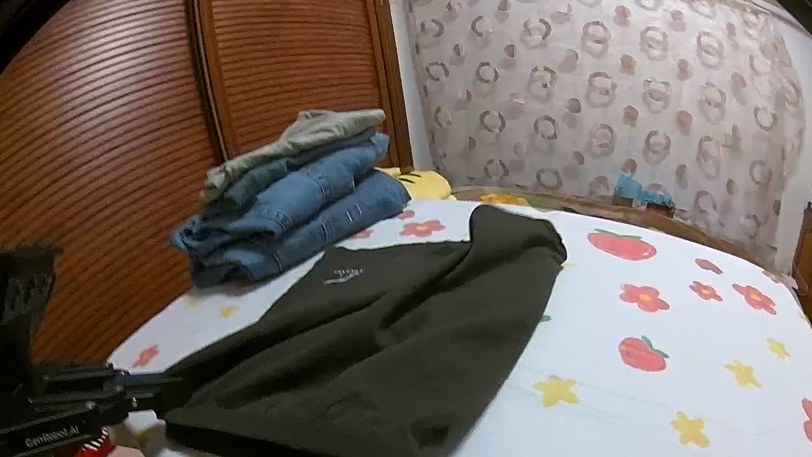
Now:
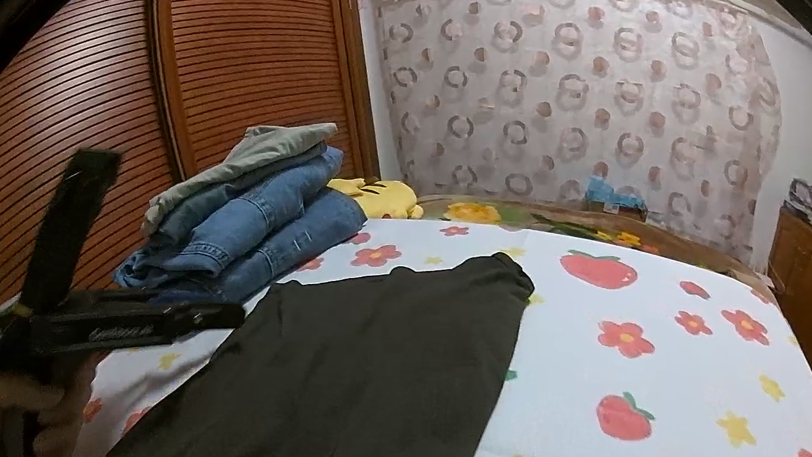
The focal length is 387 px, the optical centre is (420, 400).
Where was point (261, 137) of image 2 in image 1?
[314, 120]
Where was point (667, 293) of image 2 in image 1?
[683, 266]
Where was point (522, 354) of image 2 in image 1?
[555, 304]
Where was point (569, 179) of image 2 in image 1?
[598, 175]
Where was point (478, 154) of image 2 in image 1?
[510, 148]
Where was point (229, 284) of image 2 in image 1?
[287, 246]
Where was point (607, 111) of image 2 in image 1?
[635, 108]
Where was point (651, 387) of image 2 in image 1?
[666, 334]
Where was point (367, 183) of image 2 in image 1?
[403, 172]
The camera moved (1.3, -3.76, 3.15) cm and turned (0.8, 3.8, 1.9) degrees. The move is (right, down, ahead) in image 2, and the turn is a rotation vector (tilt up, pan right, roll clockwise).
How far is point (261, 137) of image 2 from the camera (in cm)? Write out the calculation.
In image 1: (314, 120)
Lens distortion: too large to triangulate
Depth: about 33.3 cm
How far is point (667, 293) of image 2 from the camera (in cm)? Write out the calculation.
In image 1: (683, 266)
Lens distortion: too large to triangulate
Depth: about 27.3 cm
